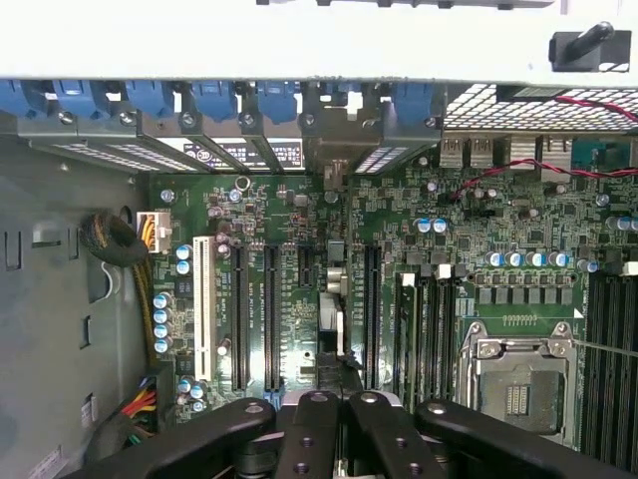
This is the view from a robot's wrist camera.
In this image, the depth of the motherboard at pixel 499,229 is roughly 9.6 inches.
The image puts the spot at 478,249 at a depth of 9.6 inches.
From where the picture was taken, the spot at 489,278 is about 9.6 inches away.
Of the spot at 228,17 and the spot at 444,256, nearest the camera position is the spot at 228,17.
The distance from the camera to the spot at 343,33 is 3.5 inches.
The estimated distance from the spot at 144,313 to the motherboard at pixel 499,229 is 8.9 inches.
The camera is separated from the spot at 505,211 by 9.6 inches.
